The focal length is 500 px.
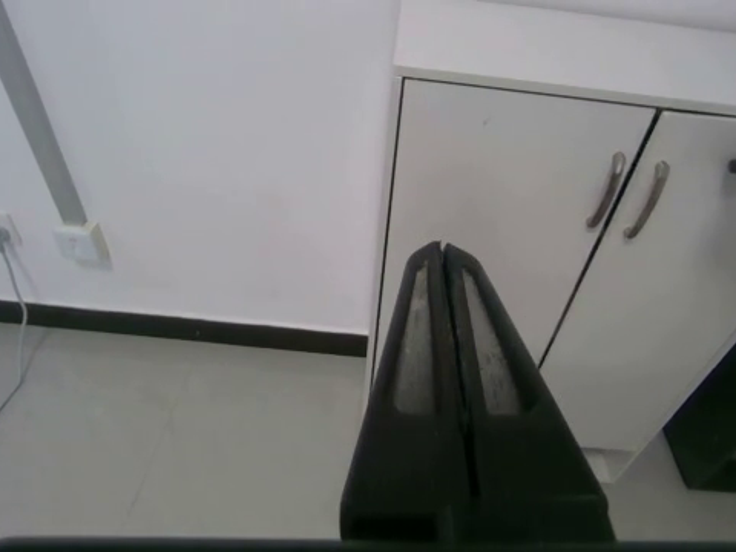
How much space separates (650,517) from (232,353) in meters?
0.98

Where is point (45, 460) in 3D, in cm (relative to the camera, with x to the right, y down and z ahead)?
(-63.0, 36.2, 101.6)

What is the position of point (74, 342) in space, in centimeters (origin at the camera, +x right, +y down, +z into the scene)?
(-69.0, 15.8, 122.5)

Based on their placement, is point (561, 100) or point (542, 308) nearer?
point (561, 100)

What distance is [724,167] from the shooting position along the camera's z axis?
0.52m

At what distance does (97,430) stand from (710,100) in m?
1.18

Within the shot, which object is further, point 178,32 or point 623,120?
point 178,32

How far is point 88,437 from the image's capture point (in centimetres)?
105.1

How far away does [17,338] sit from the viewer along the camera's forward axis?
1229mm

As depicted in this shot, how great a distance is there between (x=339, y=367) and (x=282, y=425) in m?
0.19

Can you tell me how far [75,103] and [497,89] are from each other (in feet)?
2.36

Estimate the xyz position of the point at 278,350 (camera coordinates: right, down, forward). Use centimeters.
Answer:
(-21.4, 18.0, 122.9)

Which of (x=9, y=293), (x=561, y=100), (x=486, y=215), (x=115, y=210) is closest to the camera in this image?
(x=561, y=100)

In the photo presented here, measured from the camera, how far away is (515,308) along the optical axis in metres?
0.67

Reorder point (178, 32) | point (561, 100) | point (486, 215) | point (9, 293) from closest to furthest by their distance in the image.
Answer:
point (561, 100), point (486, 215), point (178, 32), point (9, 293)

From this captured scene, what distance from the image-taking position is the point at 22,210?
1022 millimetres

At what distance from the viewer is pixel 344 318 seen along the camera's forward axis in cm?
115.2

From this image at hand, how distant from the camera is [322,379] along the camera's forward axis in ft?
3.84

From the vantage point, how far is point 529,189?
21.28 inches

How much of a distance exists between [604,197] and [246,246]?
0.70 meters

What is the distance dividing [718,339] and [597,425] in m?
0.27

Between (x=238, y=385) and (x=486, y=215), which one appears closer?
(x=486, y=215)

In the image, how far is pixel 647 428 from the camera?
85.5cm
